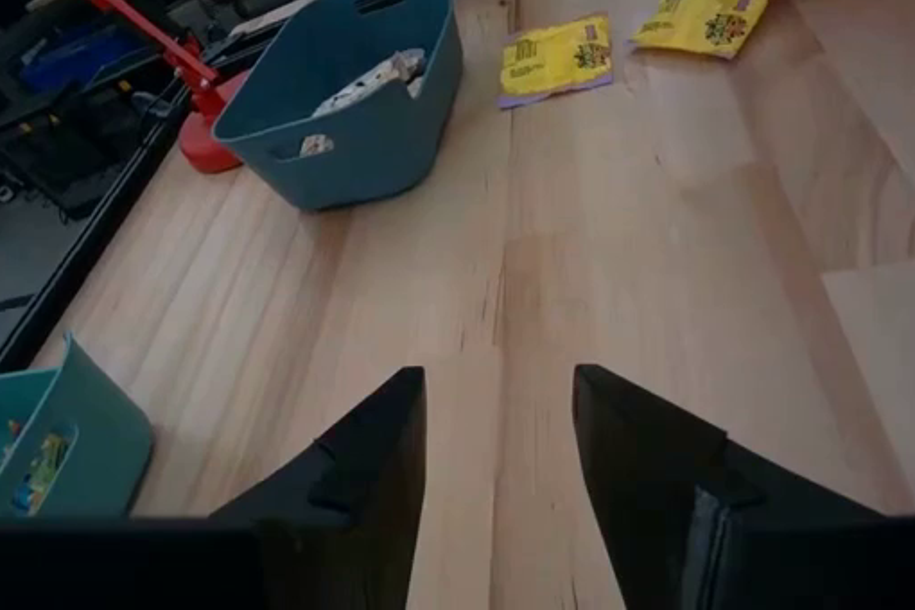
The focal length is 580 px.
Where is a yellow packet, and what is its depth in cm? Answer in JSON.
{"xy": [557, 56], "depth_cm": 41.1}
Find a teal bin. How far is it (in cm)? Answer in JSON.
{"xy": [386, 15], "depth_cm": 48.4}
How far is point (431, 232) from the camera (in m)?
0.358
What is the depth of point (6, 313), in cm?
246.2
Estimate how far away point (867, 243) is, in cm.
24.1
